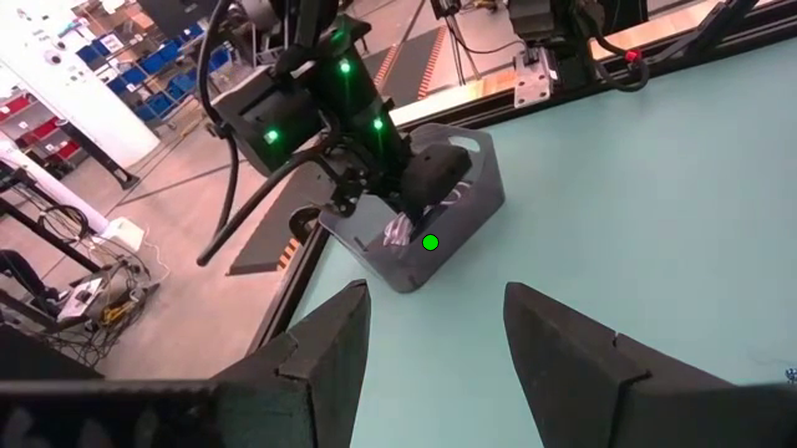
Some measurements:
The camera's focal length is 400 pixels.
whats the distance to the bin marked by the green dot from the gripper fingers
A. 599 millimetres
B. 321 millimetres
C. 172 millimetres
B. 321 millimetres
